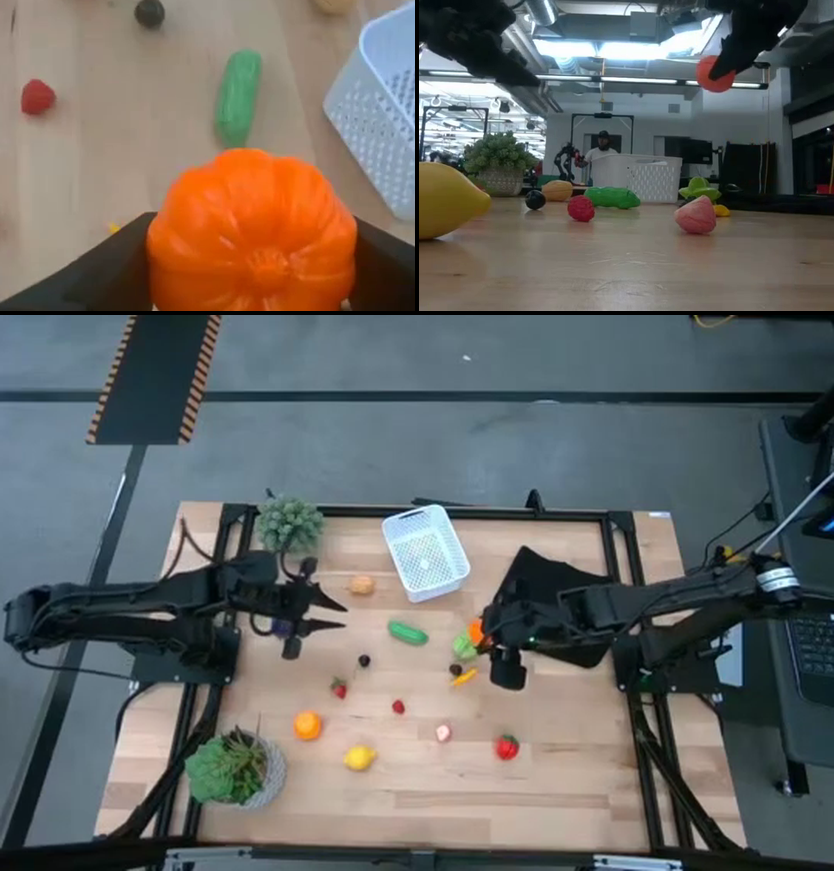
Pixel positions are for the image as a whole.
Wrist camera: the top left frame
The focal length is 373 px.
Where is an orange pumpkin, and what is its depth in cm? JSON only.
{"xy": [252, 249], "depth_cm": 8.5}
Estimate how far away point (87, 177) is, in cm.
28.2
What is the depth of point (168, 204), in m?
0.092
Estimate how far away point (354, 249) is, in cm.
9.0
